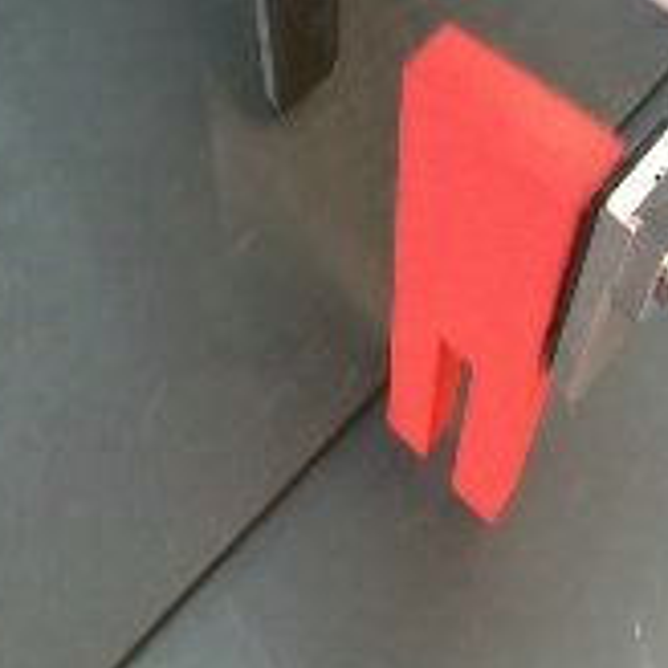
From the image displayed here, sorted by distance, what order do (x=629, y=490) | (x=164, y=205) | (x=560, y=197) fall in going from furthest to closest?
(x=629, y=490), (x=164, y=205), (x=560, y=197)

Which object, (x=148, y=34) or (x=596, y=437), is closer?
(x=148, y=34)

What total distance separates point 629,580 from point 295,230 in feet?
0.394

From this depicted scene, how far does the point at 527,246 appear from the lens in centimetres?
11.7

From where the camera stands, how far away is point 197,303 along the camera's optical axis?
16.8 cm

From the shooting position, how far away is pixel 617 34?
237mm

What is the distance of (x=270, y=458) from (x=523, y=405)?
7.3cm

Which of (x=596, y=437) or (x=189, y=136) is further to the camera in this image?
(x=596, y=437)

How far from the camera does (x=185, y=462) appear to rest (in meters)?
0.169

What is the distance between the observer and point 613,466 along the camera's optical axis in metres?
0.190

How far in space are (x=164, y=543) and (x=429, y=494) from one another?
0.246ft

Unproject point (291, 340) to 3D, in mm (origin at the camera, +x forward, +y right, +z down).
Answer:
(181, -12, 1)

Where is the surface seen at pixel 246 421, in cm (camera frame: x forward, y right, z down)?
(17.6, -2.4, 1.8)

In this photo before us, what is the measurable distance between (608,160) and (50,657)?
0.149 m

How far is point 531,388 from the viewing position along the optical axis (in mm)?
139

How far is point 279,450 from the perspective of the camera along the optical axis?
0.181 m

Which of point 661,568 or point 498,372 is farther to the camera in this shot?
point 661,568

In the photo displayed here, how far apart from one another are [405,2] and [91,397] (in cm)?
12.3

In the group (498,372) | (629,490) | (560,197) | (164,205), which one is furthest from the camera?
(629,490)

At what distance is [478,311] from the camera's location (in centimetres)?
13.8

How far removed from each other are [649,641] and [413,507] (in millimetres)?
70

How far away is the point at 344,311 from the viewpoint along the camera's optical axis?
0.617ft

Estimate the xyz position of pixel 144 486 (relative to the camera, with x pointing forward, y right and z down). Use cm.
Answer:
(16.5, -4.7, 2.9)
